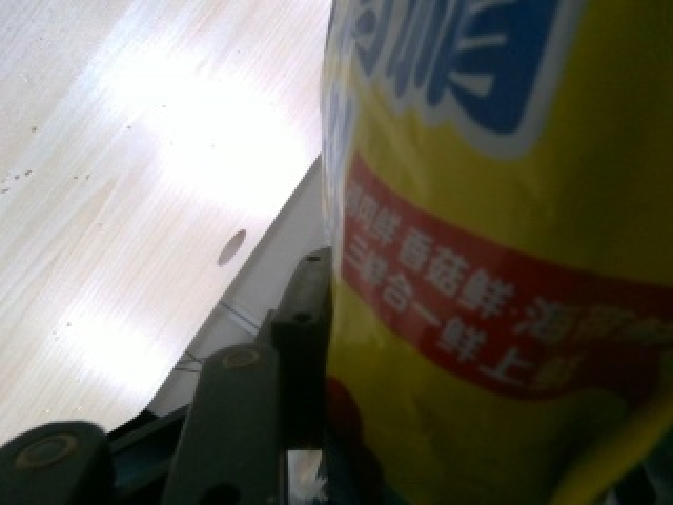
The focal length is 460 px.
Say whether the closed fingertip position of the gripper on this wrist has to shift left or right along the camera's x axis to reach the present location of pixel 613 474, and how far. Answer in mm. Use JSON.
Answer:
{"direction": "right", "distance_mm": 18}

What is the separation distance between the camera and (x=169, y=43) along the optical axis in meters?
0.246

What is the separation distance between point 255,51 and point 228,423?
312 millimetres

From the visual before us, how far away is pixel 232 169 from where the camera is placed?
42.0 centimetres

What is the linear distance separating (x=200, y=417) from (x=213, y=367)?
0.011 m

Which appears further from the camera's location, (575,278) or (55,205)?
(55,205)

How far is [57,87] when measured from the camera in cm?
20.6

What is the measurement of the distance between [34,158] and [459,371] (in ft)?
0.758

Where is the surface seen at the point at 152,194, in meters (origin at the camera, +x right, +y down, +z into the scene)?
(-0.126, -0.040, 0.327)

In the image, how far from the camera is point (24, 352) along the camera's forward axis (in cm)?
31.7

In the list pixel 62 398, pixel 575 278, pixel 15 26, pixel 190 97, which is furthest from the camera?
pixel 62 398

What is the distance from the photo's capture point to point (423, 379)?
5.9 cm

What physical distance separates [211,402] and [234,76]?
11.70 inches

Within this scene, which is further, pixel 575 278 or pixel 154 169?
pixel 154 169

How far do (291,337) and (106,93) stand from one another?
0.204 meters

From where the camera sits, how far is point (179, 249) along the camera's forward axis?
1.415 feet

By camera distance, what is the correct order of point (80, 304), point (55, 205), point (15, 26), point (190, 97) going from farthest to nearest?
1. point (80, 304)
2. point (190, 97)
3. point (55, 205)
4. point (15, 26)

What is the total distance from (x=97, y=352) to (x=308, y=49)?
1.048 ft

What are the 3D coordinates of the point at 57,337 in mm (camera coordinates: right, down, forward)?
(-196, 60, 341)

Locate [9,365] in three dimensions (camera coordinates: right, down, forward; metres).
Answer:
(-0.208, 0.072, 0.310)

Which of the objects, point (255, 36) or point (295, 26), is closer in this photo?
point (255, 36)

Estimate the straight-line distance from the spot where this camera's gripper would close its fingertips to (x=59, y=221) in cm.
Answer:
22.8

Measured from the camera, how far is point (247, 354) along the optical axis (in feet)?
0.251

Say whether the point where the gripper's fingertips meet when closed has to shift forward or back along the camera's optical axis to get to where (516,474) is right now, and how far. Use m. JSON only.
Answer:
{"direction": "back", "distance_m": 0.051}

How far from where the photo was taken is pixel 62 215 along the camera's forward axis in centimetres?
26.1

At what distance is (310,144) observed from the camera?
22.43 inches

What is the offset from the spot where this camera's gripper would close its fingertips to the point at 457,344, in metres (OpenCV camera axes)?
(-0.004, 0.005, -0.056)
